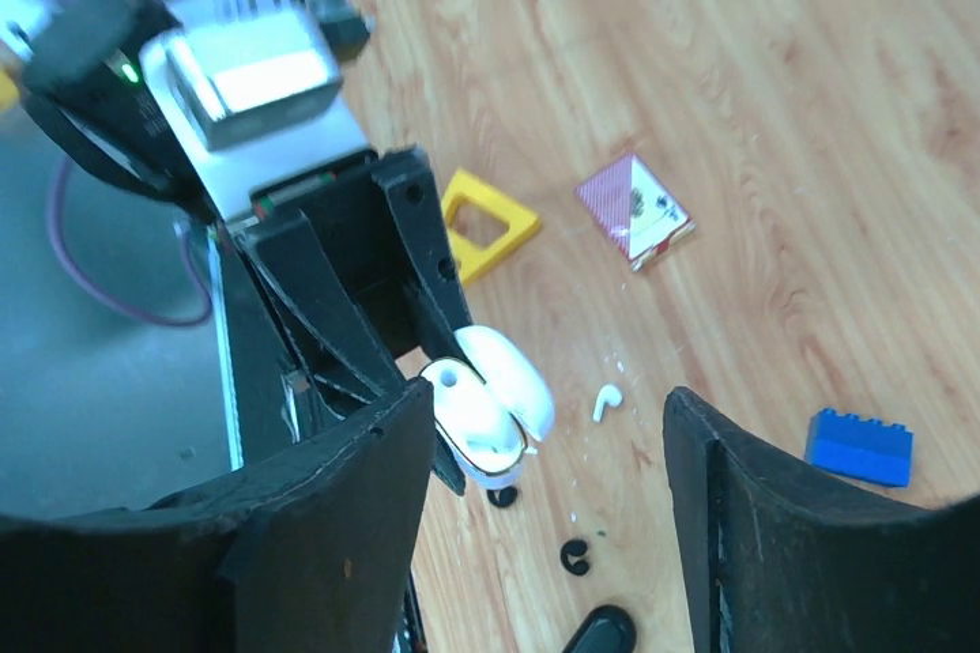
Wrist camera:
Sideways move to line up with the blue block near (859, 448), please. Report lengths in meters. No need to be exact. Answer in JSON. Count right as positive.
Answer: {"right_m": 0.21}
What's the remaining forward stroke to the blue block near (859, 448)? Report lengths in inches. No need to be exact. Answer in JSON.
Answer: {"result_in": 5}
